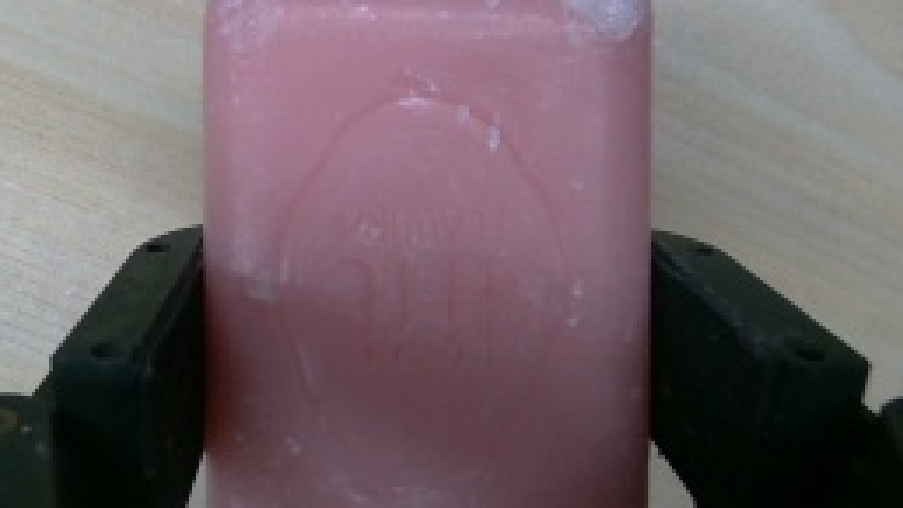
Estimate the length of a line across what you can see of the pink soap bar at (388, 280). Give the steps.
True size ~ 4.8 cm
Edges: (208, 280), (645, 280)
Size in the image = 645 - 208 = 437 px
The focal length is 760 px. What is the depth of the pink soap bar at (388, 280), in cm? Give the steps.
Distance from the camera = focal length * true size / size in the image = 760 * 4.8 / 437 = 8.3 cm
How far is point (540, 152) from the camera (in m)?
0.080
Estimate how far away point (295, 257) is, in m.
0.083
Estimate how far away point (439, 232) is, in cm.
8.1
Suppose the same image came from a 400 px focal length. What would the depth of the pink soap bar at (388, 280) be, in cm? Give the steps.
Distance from the camera = focal length * true size / size in the image = 400 * 4.8 / 437 = 4.4 cm
